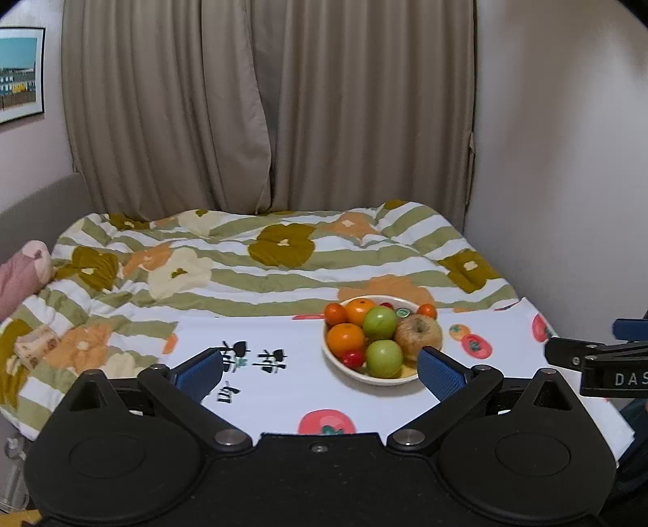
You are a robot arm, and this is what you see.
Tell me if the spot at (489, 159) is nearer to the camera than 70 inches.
Yes
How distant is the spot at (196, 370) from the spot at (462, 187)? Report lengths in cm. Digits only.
159.2
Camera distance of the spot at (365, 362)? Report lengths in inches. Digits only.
16.1
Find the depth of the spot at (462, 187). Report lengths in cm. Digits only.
138.8
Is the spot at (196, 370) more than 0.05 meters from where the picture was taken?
Yes
